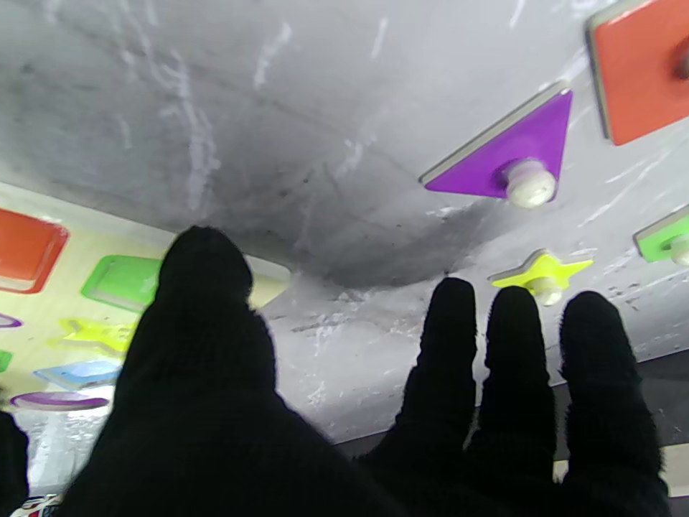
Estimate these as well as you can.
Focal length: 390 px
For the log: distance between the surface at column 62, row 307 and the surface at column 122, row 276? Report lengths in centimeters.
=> 3.3 cm
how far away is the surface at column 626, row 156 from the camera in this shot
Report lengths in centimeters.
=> 10.9 cm
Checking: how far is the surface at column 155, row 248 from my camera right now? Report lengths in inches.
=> 5.0 in
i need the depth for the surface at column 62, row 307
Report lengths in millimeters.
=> 153 mm
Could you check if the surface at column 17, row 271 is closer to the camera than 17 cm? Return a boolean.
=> True
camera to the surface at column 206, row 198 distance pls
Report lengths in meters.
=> 0.112 m
